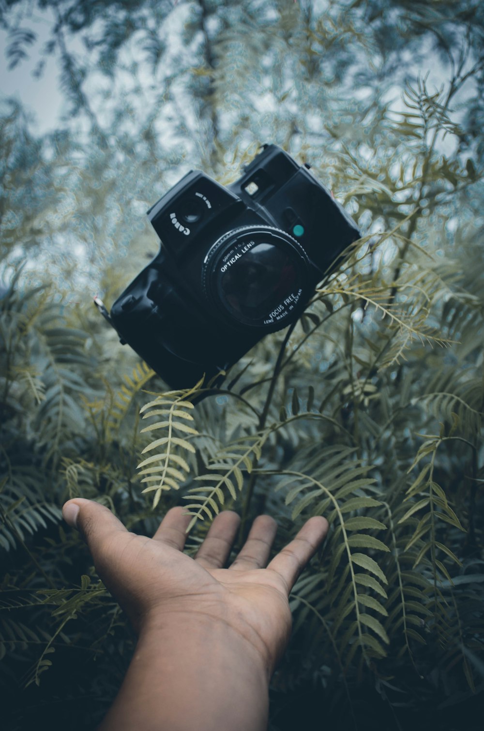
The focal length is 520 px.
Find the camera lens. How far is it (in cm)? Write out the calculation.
Location: (257, 276)
Endpoints: (210, 249), (303, 304)
Apparent size = sqrt((303 - 210)^2 + (304 - 249)^2) = 108 px
Real size ≈ 5.8 cm
Distance = focal length * real size / apparent size = 520 * 5.8 / 108 = 27.9 cm
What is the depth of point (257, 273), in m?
0.282
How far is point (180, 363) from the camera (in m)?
0.304
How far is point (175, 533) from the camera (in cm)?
29.0
